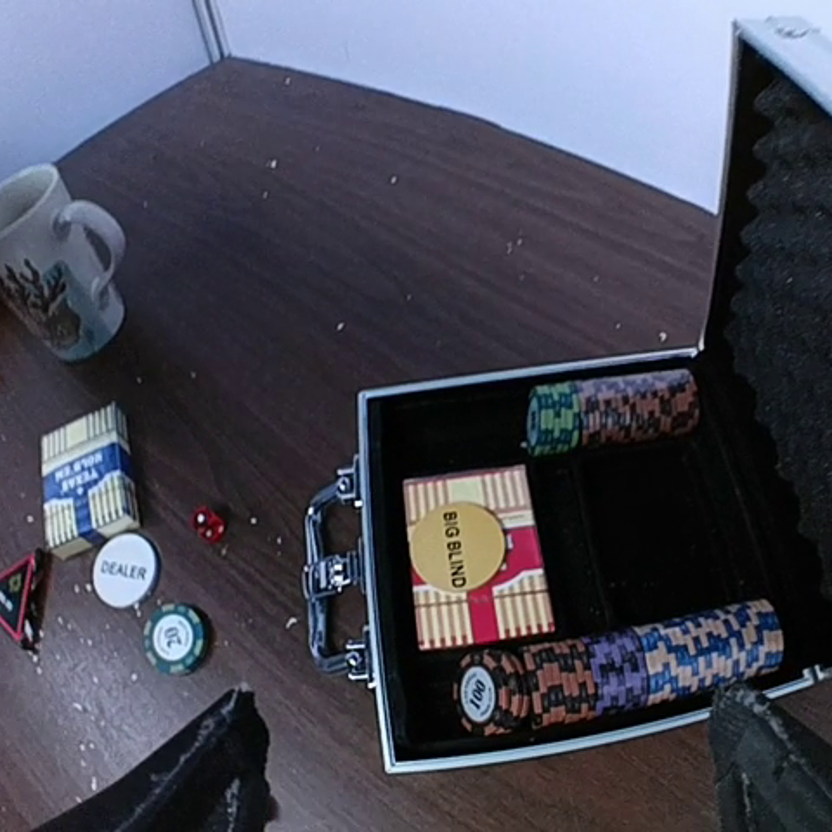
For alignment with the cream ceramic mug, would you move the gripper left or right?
left

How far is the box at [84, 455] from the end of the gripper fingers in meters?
approximately 0.353 meters

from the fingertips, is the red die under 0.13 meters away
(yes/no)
no

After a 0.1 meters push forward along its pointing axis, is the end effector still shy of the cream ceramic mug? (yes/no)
yes

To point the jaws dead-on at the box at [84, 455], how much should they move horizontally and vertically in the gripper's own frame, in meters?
left 0.264 meters; down 0.070 meters

